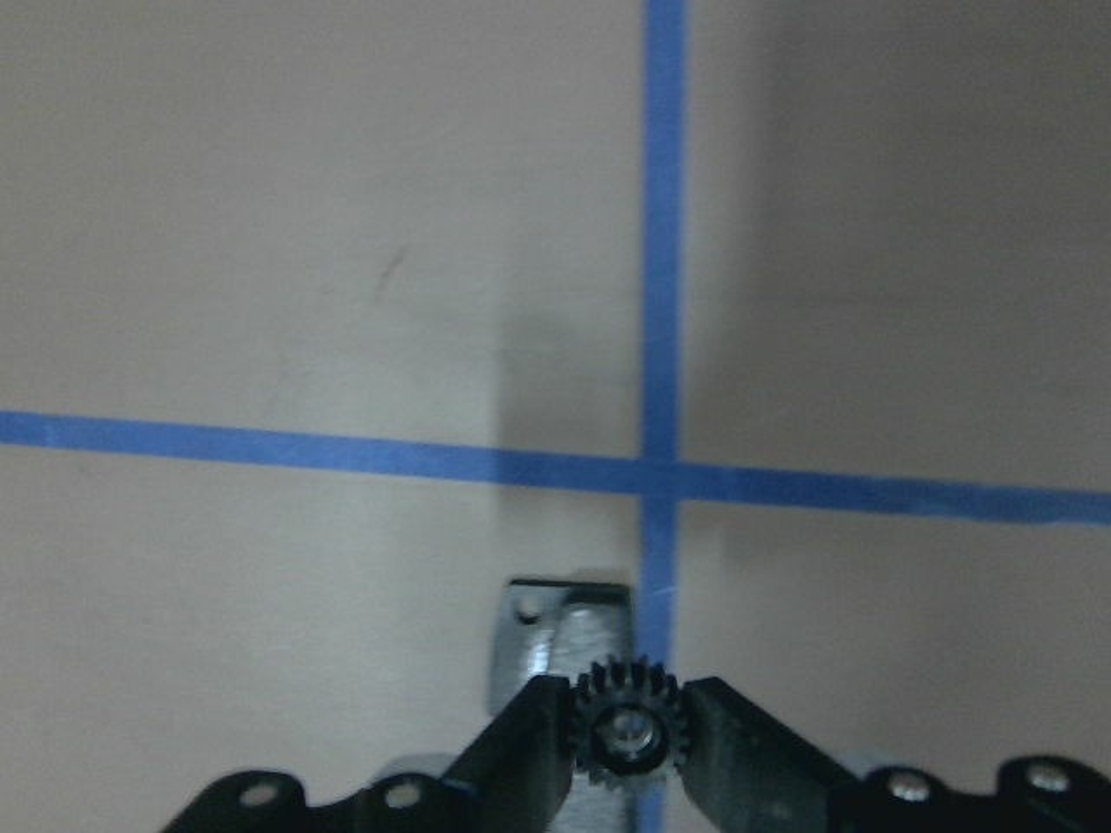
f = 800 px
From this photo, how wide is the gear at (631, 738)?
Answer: 1.9 centimetres
